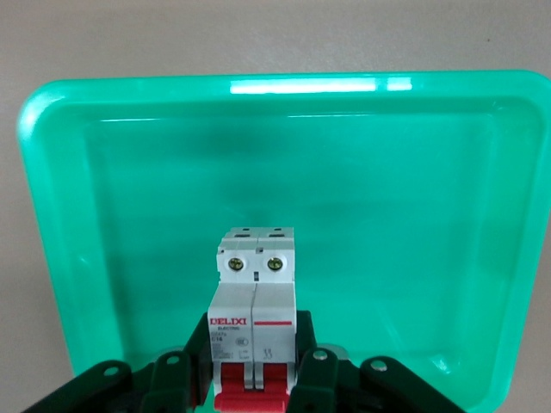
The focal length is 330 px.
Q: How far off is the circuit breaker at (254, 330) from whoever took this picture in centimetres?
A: 13.6
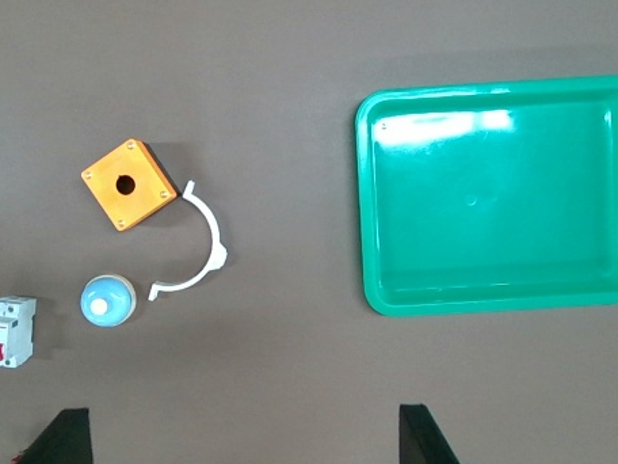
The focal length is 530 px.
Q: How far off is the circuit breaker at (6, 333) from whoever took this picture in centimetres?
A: 57.5
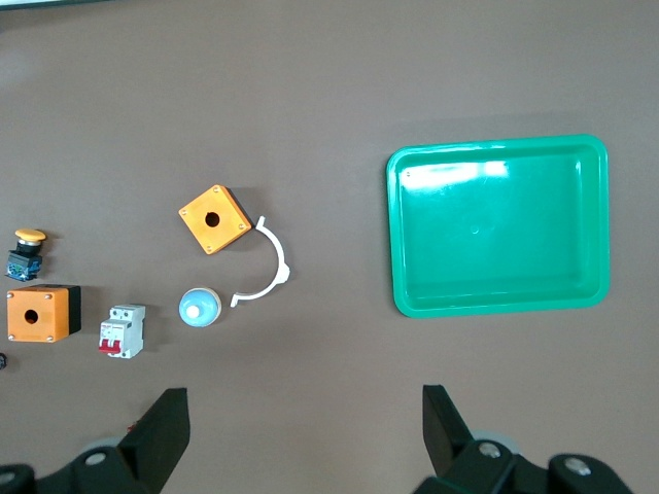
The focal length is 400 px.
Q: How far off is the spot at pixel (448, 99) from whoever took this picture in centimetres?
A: 61.8
